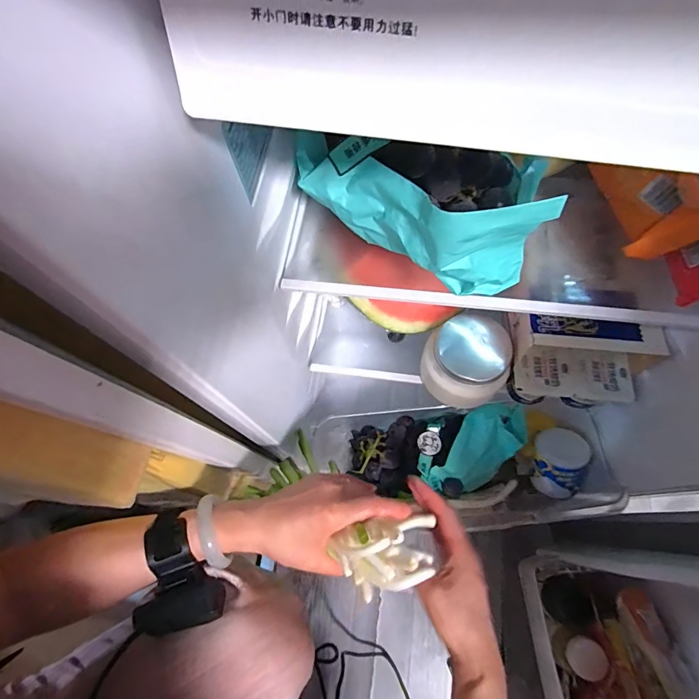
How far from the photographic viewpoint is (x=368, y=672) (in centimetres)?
62.5

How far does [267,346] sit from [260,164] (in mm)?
154

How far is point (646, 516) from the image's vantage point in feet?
1.43

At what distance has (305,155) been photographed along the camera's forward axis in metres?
0.33

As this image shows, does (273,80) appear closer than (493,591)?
Yes

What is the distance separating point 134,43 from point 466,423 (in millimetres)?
498

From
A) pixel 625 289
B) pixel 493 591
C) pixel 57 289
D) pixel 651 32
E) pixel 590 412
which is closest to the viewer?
pixel 651 32

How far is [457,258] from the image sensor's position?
0.27 m

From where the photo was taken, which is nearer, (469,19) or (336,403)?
(469,19)

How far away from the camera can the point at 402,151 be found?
0.931 ft

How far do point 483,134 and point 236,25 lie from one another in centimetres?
10.2

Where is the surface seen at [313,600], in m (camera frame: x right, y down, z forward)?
(-0.059, 0.412, 0.665)

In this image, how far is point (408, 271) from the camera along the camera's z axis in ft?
1.33

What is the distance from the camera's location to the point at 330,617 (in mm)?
659

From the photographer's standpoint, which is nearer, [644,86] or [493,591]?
[644,86]

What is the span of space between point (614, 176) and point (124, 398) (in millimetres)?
412

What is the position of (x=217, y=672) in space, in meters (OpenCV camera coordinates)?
(-0.109, 0.267, 0.336)

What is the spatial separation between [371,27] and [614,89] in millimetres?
90

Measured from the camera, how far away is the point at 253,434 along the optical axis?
429 mm

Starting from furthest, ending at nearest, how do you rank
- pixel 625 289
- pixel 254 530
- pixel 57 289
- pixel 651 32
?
pixel 625 289
pixel 254 530
pixel 57 289
pixel 651 32

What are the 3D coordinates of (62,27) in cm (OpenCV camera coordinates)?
(-9.0, -10.1, 12.8)

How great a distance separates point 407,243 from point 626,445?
0.39m

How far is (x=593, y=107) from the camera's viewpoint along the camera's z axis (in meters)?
0.15
